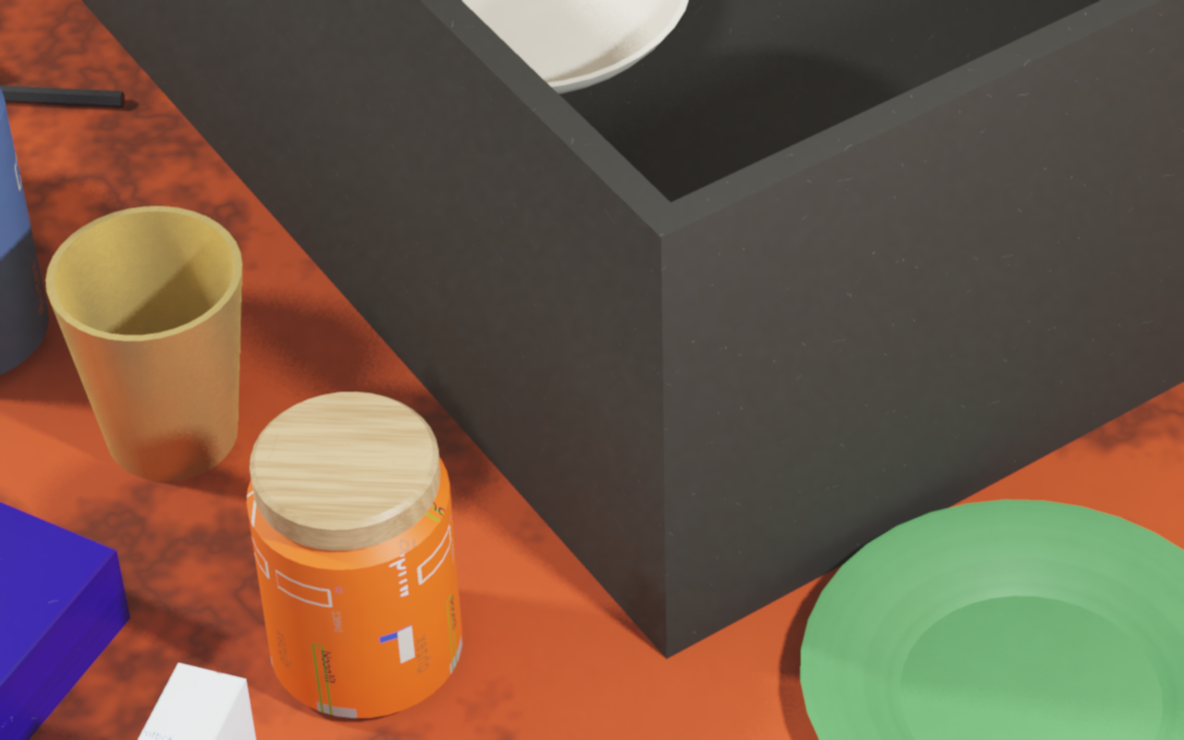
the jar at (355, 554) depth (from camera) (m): 1.1
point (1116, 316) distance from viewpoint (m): 1.2
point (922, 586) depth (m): 1.2
